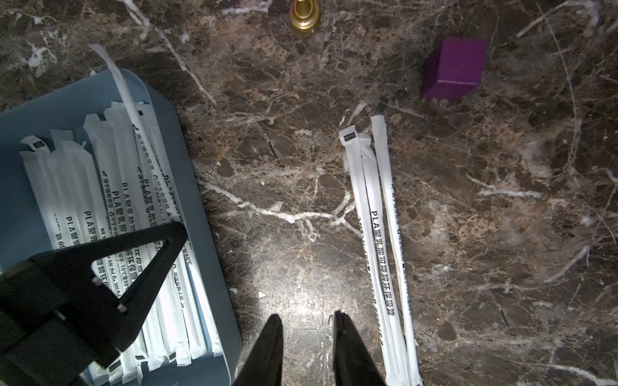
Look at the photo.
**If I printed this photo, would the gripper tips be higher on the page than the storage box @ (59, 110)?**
No.

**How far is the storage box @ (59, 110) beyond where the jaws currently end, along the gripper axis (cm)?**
About 13.6 cm.

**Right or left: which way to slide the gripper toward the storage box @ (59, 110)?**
Left.

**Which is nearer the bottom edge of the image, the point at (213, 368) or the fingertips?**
The point at (213, 368).

